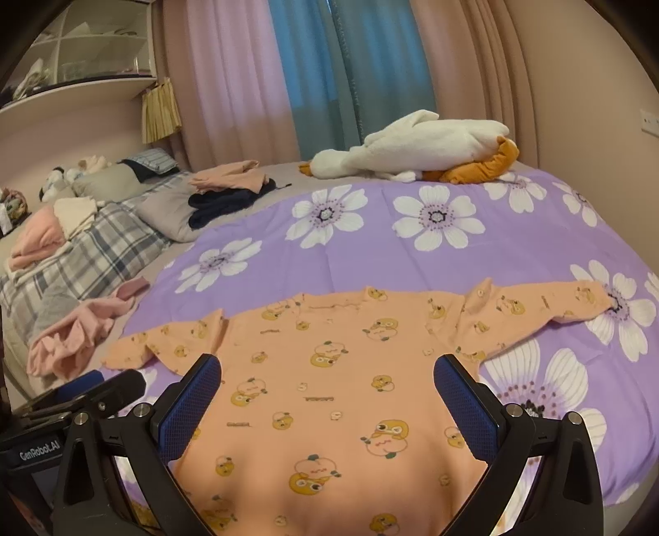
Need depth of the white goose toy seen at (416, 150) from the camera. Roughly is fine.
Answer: 64 centimeters
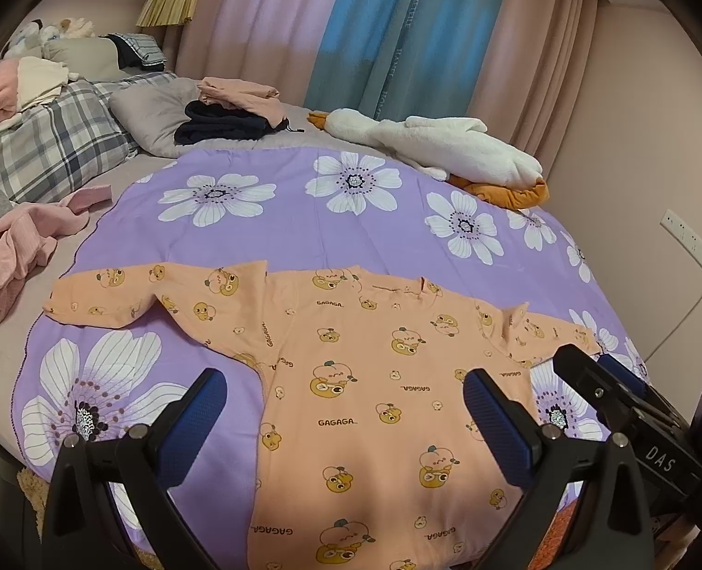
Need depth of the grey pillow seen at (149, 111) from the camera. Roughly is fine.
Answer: 57 centimeters
